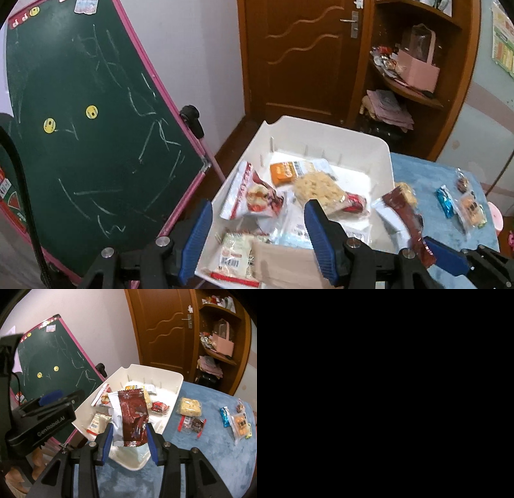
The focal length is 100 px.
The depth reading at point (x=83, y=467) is 0.048 metres.
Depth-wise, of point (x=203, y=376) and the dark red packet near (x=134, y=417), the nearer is the dark red packet near (x=134, y=417).
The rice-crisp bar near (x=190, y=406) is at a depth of 0.266 metres.
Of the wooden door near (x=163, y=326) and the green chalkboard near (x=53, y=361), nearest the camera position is the green chalkboard.
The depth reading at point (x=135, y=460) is 0.218 metres.
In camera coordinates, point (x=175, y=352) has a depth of 1.160 metres.
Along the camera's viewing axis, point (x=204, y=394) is 0.315 metres out.
